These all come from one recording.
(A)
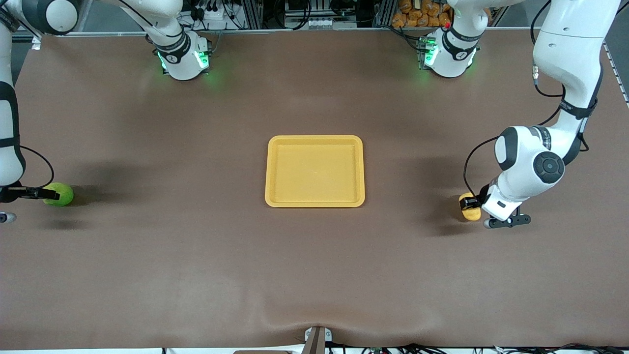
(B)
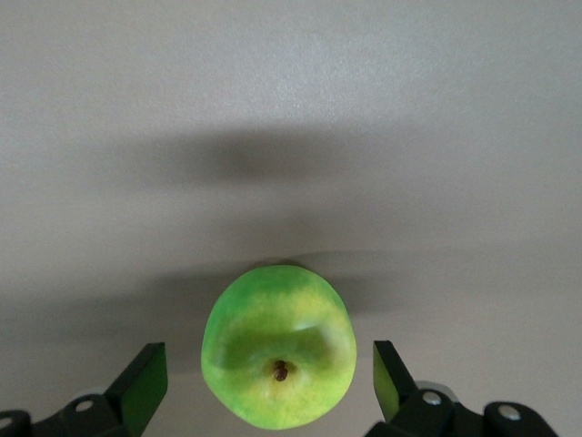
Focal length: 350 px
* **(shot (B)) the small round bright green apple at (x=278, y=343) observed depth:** 162 millimetres.
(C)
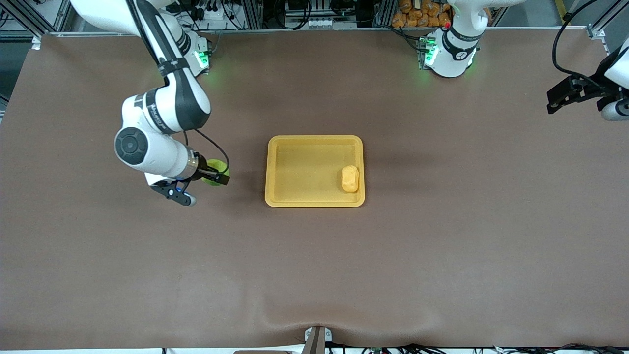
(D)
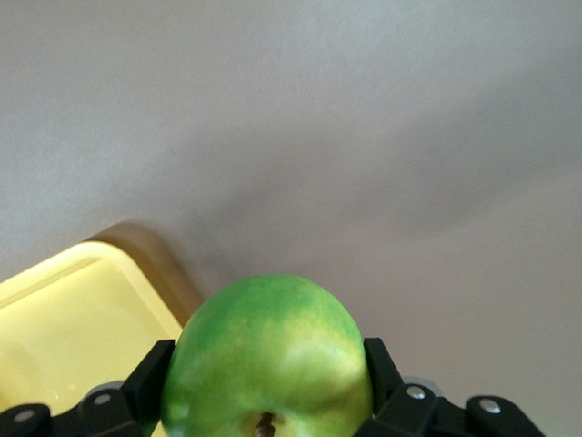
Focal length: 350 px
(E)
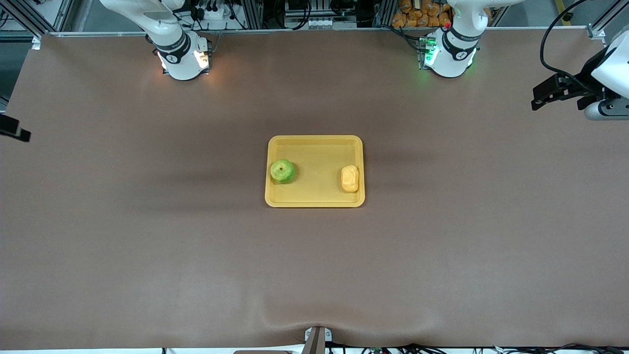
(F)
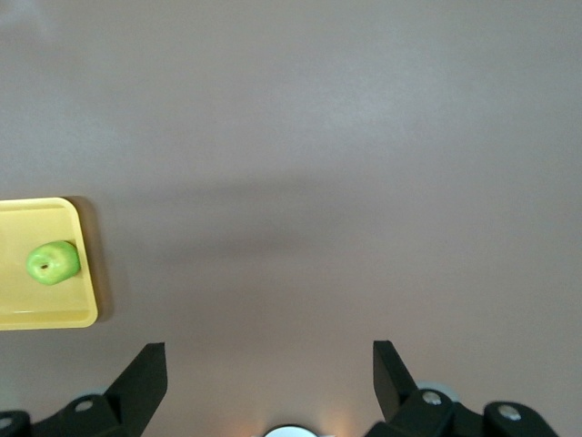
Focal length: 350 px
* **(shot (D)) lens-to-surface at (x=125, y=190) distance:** 293 millimetres.
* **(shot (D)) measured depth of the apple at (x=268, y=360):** 112 millimetres.
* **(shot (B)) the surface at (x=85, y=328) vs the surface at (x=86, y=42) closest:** The surface at (x=86, y=42).
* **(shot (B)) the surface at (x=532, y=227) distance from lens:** 216 millimetres.
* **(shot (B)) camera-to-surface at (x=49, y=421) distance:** 105 millimetres.
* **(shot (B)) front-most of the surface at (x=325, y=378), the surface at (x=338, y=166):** The surface at (x=325, y=378).
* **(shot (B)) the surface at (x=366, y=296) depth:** 228 millimetres.
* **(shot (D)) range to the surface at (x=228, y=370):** 111 millimetres.
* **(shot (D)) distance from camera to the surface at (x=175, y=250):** 311 millimetres.
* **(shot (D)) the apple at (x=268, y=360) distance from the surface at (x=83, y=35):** 271 millimetres.
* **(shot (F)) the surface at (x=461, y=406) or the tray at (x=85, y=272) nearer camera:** The surface at (x=461, y=406).
